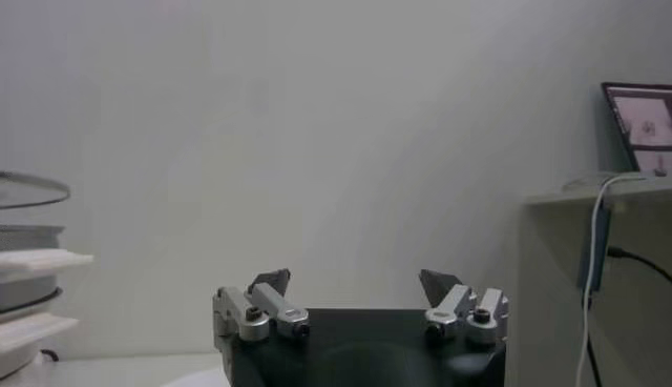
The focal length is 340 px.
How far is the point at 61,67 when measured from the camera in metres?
0.603

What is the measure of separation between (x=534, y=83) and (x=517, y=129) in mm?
123

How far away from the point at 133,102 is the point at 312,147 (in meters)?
0.335

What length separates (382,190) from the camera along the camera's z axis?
0.709 meters

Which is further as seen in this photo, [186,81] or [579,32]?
[579,32]

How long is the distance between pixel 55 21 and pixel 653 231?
1.317 meters

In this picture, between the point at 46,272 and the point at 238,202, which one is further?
the point at 238,202

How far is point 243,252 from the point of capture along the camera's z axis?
64.5 centimetres

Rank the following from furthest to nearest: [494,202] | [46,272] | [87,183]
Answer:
[494,202]
[87,183]
[46,272]

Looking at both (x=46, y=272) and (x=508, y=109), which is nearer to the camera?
(x=46, y=272)

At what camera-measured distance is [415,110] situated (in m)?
0.732

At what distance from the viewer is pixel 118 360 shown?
0.572 metres

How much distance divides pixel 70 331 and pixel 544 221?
96.7cm

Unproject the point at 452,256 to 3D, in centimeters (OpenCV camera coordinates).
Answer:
(24.0, 13.0, 73.5)

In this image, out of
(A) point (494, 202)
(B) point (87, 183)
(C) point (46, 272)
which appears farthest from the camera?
(A) point (494, 202)

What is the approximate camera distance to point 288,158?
26.45 inches

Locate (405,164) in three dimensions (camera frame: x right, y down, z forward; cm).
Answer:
(13.8, -6.4, 72.2)

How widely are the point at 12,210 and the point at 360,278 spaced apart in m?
0.627

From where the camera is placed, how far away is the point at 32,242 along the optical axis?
0.319 meters

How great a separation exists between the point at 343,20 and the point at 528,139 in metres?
0.492

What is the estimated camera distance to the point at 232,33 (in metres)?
0.665

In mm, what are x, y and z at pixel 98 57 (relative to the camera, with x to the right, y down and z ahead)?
(-437, -248, 615)

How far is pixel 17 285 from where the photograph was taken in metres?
0.315
